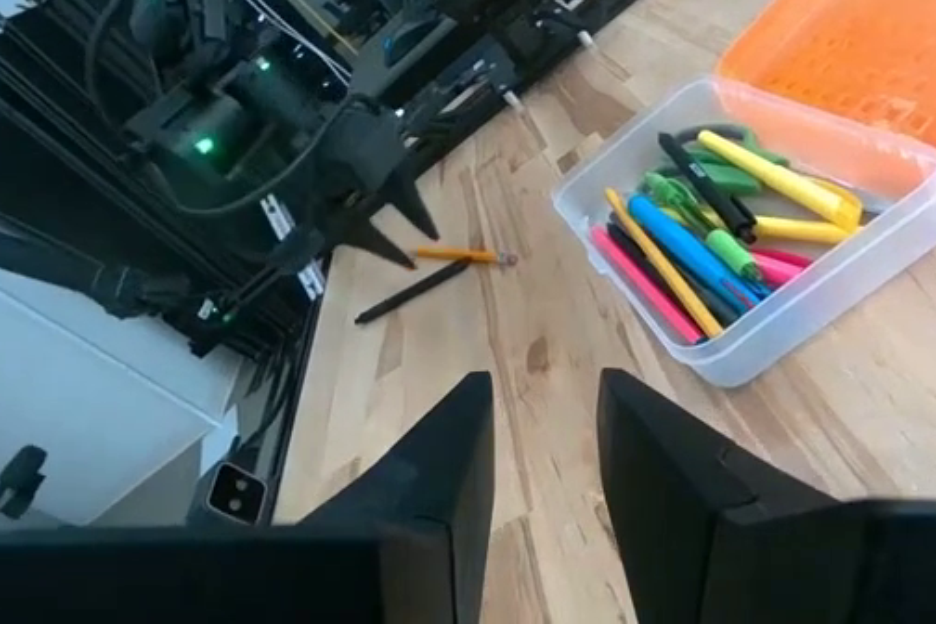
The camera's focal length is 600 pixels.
The sideways and vertical offset from the gripper's axis to the box at (879, 160) is 16.6cm to the right and 1.6cm up.
The orange lid at (912, 41) sits 34.9cm from the gripper's fingertips.
Relative to the camera, the box at (879, 160) sits at a depth of 26.9cm.
